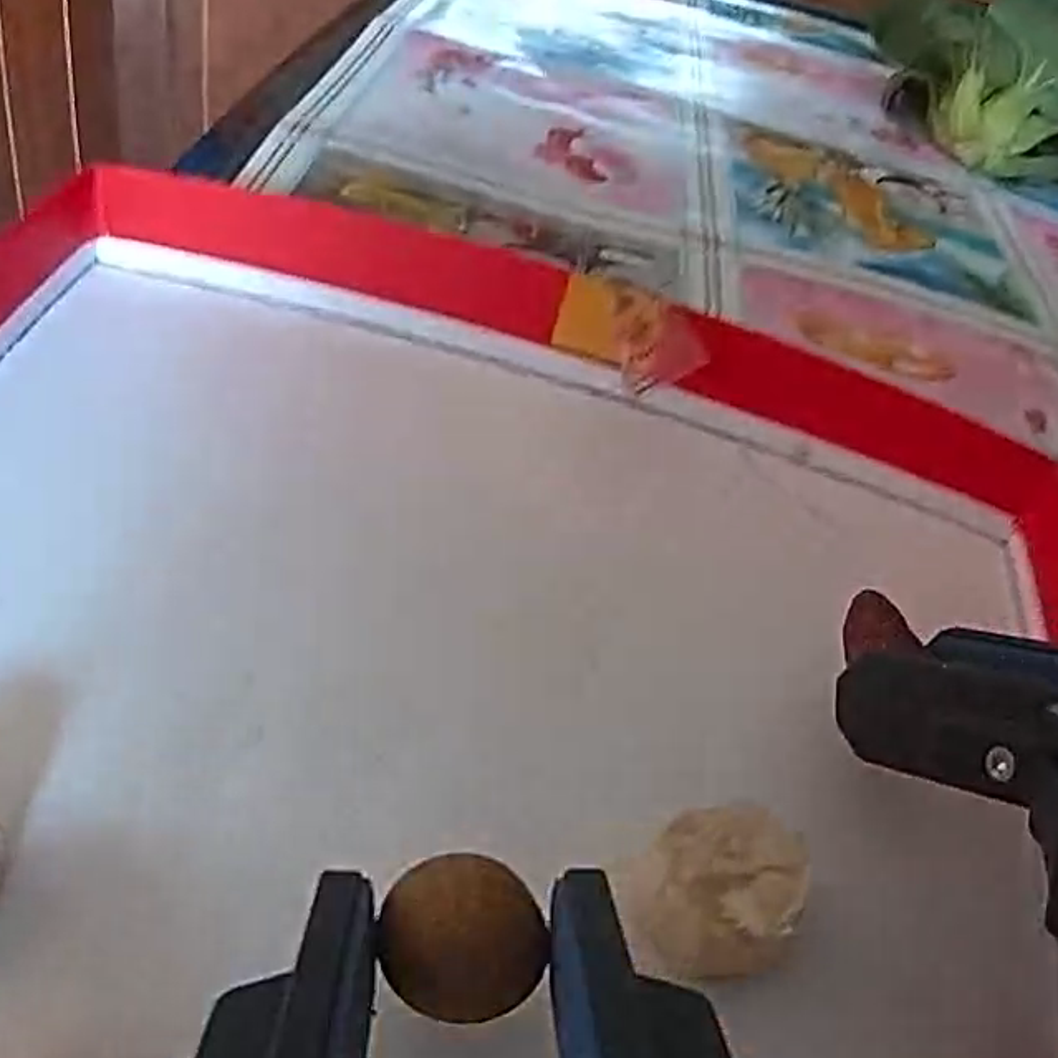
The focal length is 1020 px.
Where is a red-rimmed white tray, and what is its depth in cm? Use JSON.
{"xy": [249, 542], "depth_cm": 19.1}
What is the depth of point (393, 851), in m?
0.156
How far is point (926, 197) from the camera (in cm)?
38.2
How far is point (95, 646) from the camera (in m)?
0.170
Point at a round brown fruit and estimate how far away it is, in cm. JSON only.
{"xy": [461, 937], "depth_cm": 11.1}
